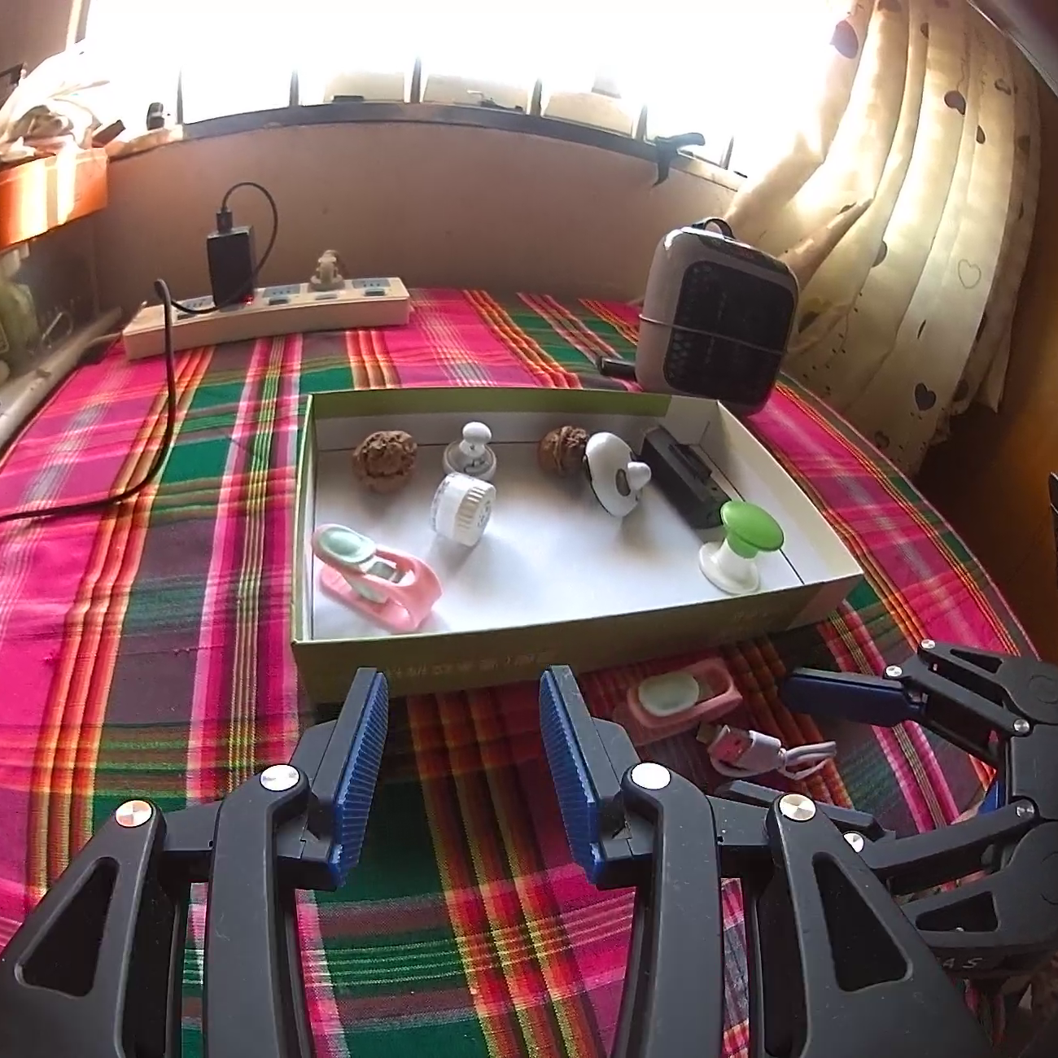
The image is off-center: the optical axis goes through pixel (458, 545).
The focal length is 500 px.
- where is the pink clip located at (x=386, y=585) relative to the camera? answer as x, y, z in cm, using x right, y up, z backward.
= (-2.4, -1.0, -16.4)
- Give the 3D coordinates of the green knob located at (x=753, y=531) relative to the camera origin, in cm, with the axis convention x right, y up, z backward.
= (12.6, 1.0, -19.1)
